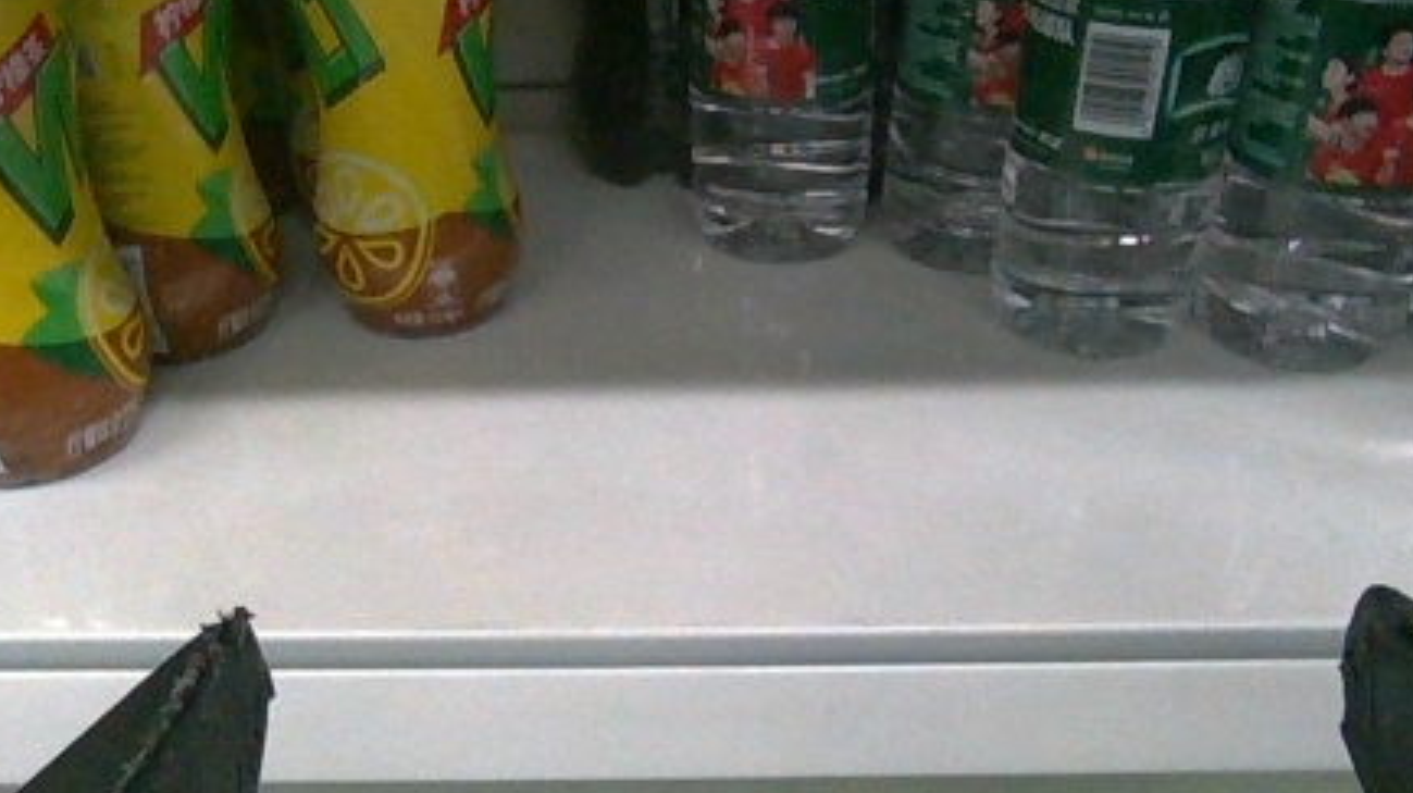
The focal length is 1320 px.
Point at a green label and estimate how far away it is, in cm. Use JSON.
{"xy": [1124, 73], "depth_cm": 36.7}
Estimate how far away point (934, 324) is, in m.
0.439
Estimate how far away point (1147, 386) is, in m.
0.403
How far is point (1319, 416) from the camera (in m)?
0.390
